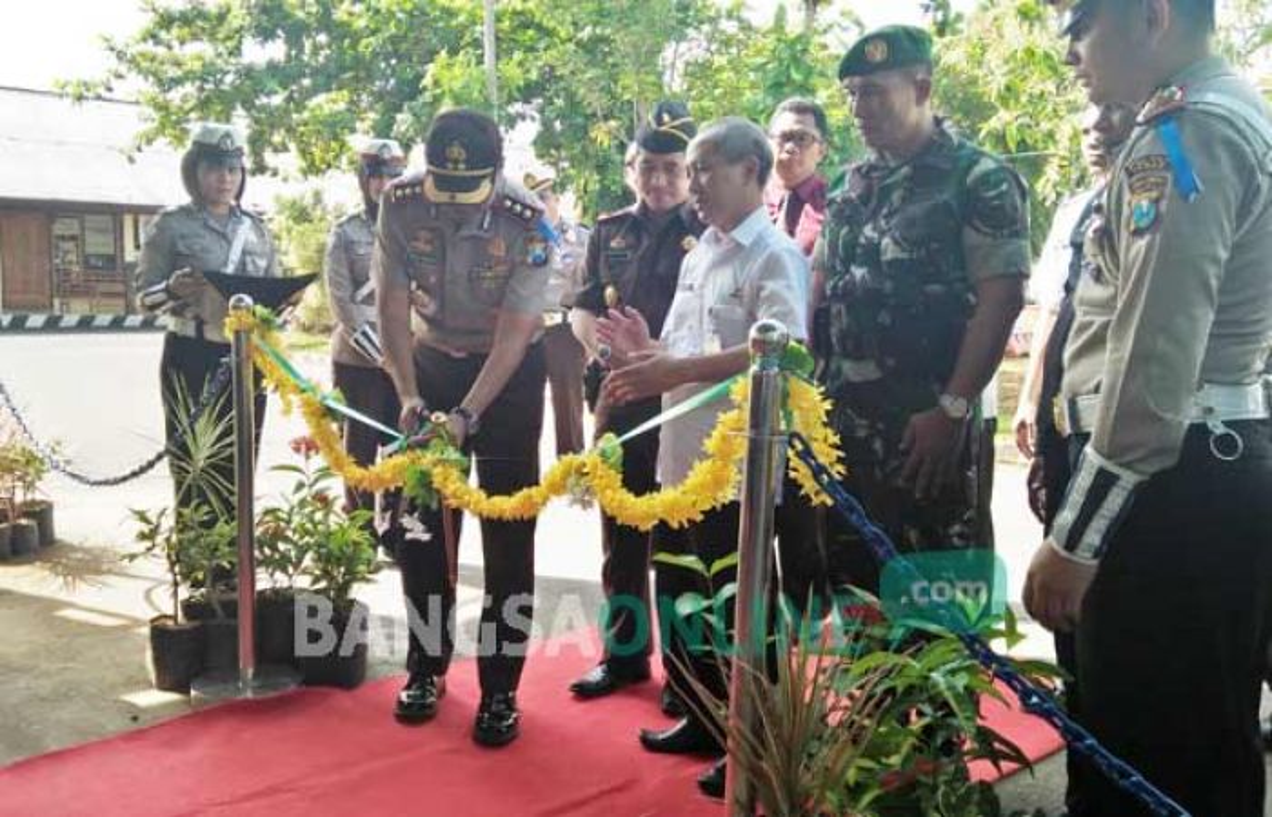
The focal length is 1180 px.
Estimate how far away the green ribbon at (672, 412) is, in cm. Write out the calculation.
Edge pixels: (617, 438), (735, 383)
Real size ≈ 29.8 cm
Size in pixels = sqrt((735 - 617)^2 + (438 - 383)^2) = 130 px
Depth = focal length * real size / size in pixels = 1180 * 29.8 / 130 = 270.5 cm
